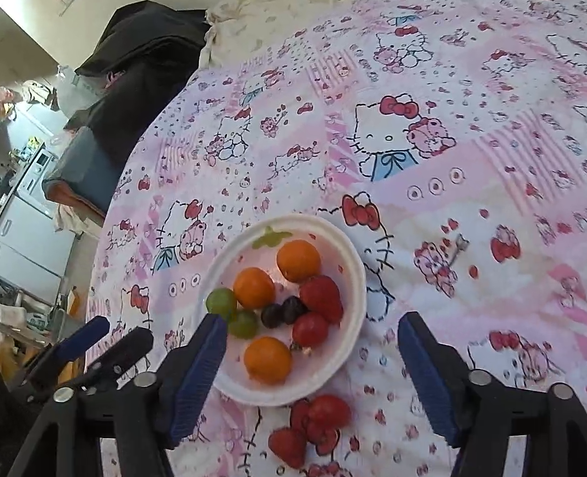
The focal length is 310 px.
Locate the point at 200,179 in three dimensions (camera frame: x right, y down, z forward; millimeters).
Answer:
(-155, -98, 489)

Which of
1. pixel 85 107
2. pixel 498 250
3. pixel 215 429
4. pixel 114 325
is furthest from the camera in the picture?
pixel 85 107

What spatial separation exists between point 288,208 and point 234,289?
111 millimetres

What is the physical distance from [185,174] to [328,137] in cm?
27.1

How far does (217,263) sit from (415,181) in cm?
23.8

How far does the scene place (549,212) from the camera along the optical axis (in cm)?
18.5

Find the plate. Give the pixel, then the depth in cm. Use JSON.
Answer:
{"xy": [353, 306], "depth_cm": 25.8}

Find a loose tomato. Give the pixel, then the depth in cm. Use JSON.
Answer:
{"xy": [330, 409], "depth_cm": 21.1}

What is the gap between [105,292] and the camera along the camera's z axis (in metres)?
0.44

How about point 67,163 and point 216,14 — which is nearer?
point 67,163

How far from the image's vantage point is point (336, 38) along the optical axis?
1.684 ft

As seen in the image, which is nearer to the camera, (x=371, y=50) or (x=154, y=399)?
(x=154, y=399)

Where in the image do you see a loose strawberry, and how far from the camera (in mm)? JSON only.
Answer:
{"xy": [289, 445], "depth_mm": 206}

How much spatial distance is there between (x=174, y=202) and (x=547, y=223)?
1.665ft

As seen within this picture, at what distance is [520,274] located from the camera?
0.622ft

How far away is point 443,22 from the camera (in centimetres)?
38.1

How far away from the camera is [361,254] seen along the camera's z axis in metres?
0.28

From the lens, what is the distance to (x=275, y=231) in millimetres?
345

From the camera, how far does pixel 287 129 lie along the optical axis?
1.448 ft

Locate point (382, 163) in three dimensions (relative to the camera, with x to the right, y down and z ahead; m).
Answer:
(0.095, -0.080, 0.312)
